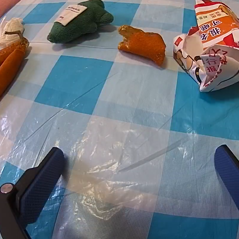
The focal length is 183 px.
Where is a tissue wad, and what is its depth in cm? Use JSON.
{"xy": [10, 31], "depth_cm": 17.7}
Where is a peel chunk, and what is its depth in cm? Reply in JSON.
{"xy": [143, 44], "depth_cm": 14.6}
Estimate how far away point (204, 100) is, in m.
0.133
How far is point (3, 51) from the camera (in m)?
0.152
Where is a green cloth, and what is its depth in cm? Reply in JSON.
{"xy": [80, 21], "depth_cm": 16.2}
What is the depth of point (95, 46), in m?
0.170
